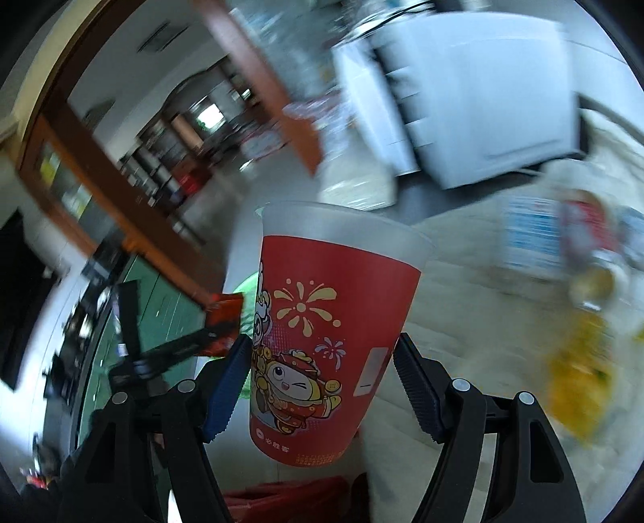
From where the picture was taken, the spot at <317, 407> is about 0.090 meters away.
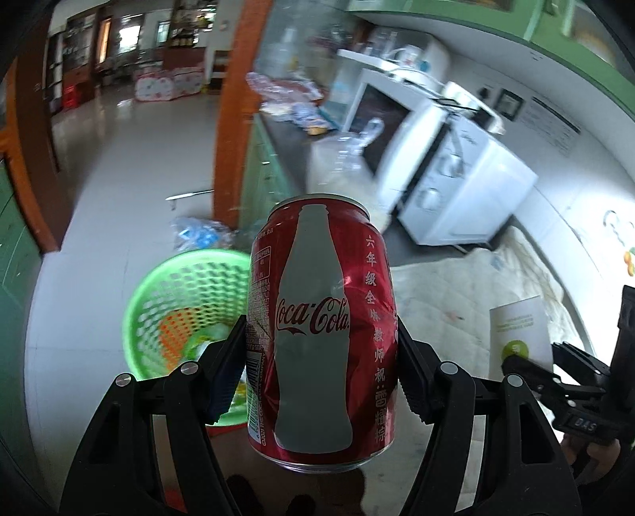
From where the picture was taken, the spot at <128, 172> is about 1.375 meters away.
